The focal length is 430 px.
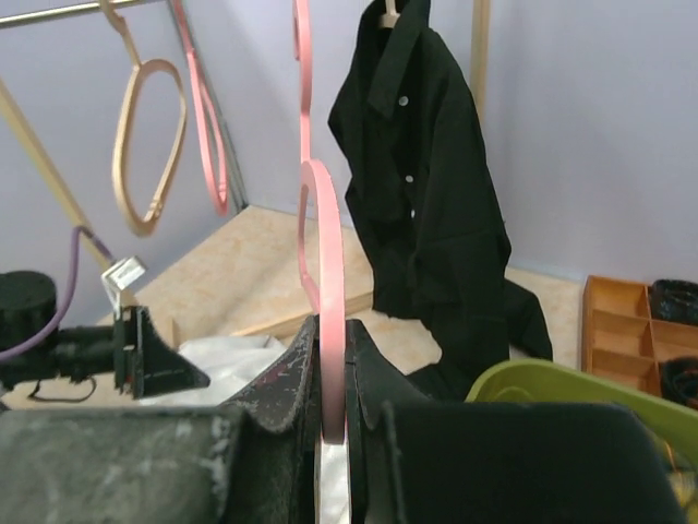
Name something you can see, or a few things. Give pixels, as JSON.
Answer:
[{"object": "big curved pink plastic hanger", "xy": [331, 328]}, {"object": "pale beige hanger", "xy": [120, 164]}, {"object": "thin pink hanger", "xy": [218, 164]}]

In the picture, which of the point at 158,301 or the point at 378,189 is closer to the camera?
the point at 378,189

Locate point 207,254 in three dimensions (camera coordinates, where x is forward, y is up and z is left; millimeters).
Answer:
(1047, 27, 346)

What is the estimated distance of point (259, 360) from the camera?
70.0 cm

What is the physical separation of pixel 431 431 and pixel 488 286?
0.480 meters

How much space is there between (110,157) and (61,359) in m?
0.597

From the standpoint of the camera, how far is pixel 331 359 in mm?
115

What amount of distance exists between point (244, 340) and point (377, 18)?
1.793ft

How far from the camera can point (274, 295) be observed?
898 mm

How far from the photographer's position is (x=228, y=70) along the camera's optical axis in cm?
100.1

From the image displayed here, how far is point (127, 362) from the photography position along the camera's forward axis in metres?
0.465

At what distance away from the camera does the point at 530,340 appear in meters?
0.667

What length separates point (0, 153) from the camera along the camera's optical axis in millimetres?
736

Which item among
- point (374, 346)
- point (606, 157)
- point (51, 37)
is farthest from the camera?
point (51, 37)

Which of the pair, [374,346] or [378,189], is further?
[378,189]

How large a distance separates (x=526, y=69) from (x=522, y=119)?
0.079 meters

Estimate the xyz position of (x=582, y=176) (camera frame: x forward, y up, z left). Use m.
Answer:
(0.706, 0.149, -0.390)

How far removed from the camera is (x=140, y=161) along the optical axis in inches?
38.02
